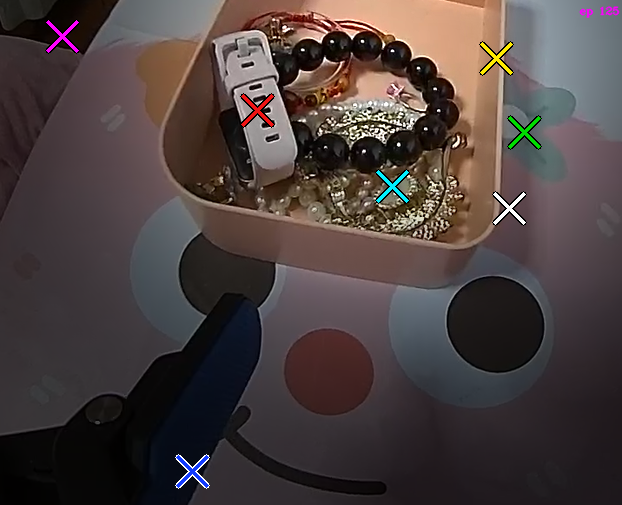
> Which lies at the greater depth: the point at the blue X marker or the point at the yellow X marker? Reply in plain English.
The point at the yellow X marker is farther.
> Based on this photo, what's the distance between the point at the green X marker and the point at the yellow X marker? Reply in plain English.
approx 4.8 centimeters
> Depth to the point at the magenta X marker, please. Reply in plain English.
112.7 centimeters.
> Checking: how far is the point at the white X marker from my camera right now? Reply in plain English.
Estimated at 22.8 centimeters.
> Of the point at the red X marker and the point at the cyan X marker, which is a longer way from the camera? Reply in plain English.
It would be the point at the cyan X marker.
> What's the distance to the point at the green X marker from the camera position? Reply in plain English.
Looks like 24.4 centimeters.
